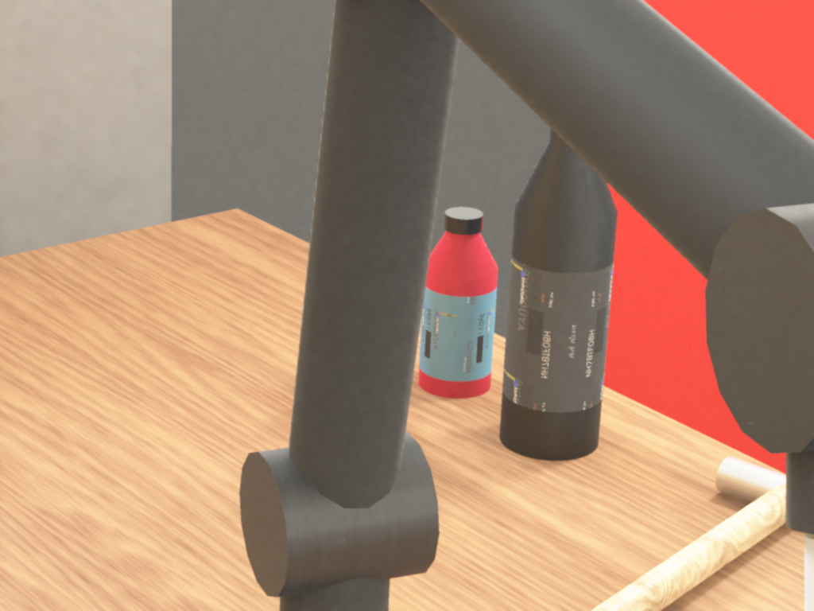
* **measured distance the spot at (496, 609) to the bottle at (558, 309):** 0.26 m
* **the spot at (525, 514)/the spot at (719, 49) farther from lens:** the spot at (719, 49)
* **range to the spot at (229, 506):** 1.47 m
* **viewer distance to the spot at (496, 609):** 1.35 m
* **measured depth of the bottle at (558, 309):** 1.52 m
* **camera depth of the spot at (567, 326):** 1.53 m
